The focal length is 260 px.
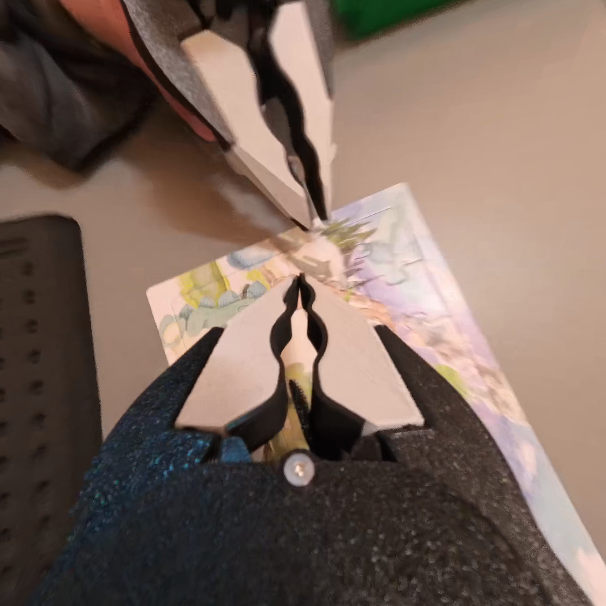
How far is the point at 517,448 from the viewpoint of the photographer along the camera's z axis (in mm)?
168

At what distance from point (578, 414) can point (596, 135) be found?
0.661ft

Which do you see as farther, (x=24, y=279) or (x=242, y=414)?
(x=24, y=279)

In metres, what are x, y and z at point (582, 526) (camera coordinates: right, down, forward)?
(0.171, 0.137, 0.158)

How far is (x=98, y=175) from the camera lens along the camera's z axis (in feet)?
0.727

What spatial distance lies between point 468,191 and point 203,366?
0.717ft

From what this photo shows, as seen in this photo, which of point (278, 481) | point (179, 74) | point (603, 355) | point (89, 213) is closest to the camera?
point (278, 481)

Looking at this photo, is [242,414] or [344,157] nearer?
[242,414]

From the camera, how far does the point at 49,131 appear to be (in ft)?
0.618

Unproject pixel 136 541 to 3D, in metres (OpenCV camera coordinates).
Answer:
(-0.027, 0.039, 0.042)

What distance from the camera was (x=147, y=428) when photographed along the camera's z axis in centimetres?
6.3

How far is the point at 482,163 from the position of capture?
0.197 meters

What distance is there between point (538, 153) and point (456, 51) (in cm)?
10.7

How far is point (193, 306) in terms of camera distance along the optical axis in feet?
0.653

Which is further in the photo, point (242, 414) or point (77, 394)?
point (77, 394)

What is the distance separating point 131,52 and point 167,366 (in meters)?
0.188

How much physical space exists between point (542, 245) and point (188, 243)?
0.263 meters

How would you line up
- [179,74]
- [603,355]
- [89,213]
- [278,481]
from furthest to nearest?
[89,213], [603,355], [179,74], [278,481]

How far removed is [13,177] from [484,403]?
41.7cm

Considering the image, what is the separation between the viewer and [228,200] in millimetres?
209

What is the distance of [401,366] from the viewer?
0.258 ft

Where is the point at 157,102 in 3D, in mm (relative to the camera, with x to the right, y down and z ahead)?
(-127, -176, 228)

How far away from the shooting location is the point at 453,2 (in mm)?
216
